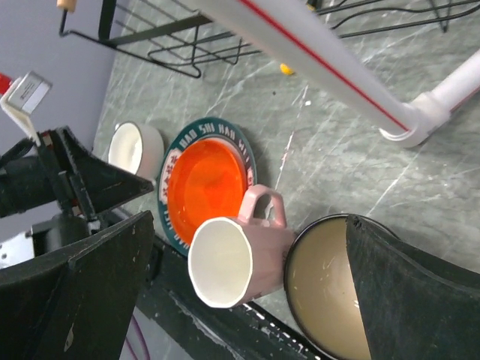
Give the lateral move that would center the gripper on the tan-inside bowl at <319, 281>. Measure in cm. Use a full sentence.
For the fingers to line up with the tan-inside bowl at <319, 281>, the hand should shift 6 cm to the right.
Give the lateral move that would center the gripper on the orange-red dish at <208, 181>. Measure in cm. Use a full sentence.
For the fingers to line up with the orange-red dish at <208, 181>, the hand should shift 7 cm to the left.
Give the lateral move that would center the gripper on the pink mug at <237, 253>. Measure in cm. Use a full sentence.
For the fingers to line up with the pink mug at <237, 253>, the hand should shift 2 cm to the left.
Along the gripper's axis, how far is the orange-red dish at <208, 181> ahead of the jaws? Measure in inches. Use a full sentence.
The gripper's remaining advance to be level with the orange-red dish at <208, 181> is 9 in.
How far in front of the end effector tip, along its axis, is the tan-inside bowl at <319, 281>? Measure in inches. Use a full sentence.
The remaining forward travel before the fingers are even with the tan-inside bowl at <319, 281> is 2 in.
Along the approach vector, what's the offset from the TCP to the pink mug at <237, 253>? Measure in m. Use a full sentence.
Measured along the approach axis, the fingertips are short of the pink mug at <237, 253> by 0.07 m.
